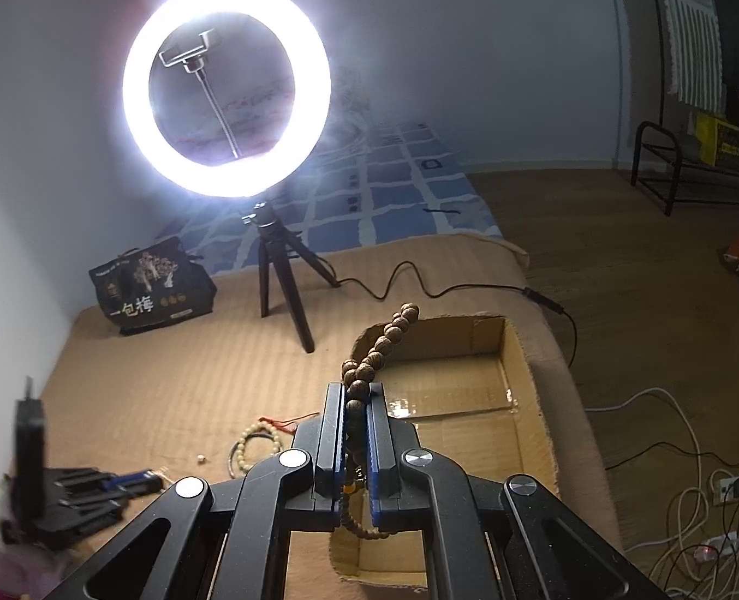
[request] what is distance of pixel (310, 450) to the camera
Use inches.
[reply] 3.3 inches
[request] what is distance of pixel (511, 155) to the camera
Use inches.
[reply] 59.9 inches
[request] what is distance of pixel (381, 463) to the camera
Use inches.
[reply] 3.0 inches
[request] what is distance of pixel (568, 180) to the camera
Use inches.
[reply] 55.0 inches
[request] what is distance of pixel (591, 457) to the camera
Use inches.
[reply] 10.4 inches
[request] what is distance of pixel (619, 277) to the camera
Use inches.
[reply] 34.1 inches
